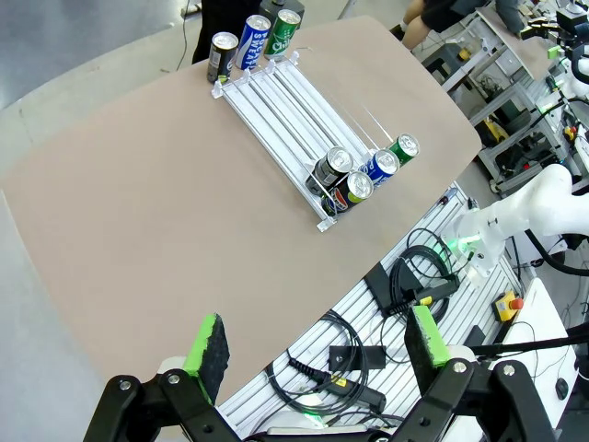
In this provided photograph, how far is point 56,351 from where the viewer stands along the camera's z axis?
1.086m

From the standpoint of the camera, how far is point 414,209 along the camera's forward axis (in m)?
0.759

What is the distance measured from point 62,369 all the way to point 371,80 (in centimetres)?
157.7

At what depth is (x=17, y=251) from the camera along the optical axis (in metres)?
1.137

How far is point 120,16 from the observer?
1.671 m

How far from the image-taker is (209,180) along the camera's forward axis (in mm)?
610

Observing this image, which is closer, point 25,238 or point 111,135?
point 25,238

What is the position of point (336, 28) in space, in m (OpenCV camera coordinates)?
(0.128, -0.592, 0.885)

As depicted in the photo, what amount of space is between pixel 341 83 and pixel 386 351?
688 mm

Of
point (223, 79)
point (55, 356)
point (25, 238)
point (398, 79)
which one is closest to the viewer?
point (25, 238)

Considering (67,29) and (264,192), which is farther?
(67,29)

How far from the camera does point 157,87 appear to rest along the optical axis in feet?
2.067

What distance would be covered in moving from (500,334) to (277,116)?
0.957 meters

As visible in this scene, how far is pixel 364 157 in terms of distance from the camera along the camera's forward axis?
0.737 metres

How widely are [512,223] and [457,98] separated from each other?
215.1 cm

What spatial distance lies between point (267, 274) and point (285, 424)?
0.324m

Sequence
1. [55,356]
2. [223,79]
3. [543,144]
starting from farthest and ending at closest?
[543,144]
[55,356]
[223,79]

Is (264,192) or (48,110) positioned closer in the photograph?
(264,192)

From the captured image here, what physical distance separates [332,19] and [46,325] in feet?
9.013

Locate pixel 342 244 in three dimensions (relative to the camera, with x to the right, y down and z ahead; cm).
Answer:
(9.8, 4.0, 66.5)

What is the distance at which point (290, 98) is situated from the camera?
72.5 cm

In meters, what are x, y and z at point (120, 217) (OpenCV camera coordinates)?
(-0.306, -0.012, 0.535)

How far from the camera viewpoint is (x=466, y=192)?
2125mm
